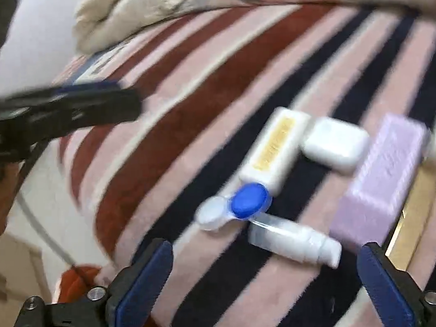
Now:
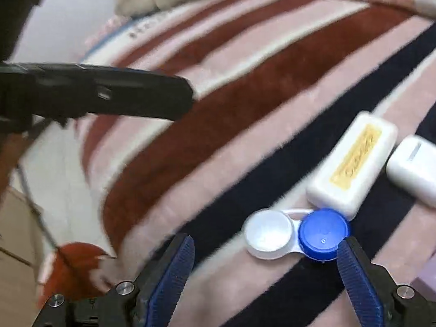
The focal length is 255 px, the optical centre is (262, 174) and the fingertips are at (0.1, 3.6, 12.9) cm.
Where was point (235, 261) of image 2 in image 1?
[194, 239]
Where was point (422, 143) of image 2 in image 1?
[330, 122]
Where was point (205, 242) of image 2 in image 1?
[172, 230]
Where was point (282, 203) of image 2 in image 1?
[223, 190]
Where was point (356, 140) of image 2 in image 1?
[272, 131]
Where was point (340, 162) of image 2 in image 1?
[260, 151]
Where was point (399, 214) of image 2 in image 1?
[314, 183]
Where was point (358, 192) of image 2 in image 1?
[277, 172]
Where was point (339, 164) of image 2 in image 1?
[259, 153]
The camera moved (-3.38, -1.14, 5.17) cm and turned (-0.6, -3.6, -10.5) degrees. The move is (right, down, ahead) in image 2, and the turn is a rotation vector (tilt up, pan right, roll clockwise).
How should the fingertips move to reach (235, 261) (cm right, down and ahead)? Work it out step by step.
Same point in image 1: (194, 239)
Lens distortion: small
With the camera's turn undone = (194, 239) rotated by (0.6, 3.6, 10.5) degrees = (201, 223)
Shift in y = 223 - 261 = -38 px
Pixels from centre = 223 - 174 = 49 px
Depth = (focal length × move down - pixels from centre × move ahead) / shift = (255 × (-1.14) - 49 × 5.17) / (-38) = (-290.7 - 253.33) / (-38) = -544.03 / (-38) = 14.3 cm
Right of the camera ≈ -1.5 cm
Down from the camera ≈ 5.1 cm
From the fingertips = (right, down, depth) - fingertips = (-1.5, 5.1, 14.3) - (0.1, 3.6, 12.9) = (-1.6, 1.5, 1.4) cm
Between the fingers? maybe
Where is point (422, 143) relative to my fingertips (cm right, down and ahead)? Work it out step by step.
Same point in image 1: (330, 122)
Lens distortion: too large to triangulate
Estimated depth ≈ 14.9 cm
Right of the camera ≈ 11.0 cm
Down from the camera ≈ -2.2 cm
From the fingertips = (right, down, depth) - fingertips = (11.0, -2.2, 14.9) - (0.1, 3.6, 12.9) = (10.9, -5.8, 2.0) cm
Between the fingers? no
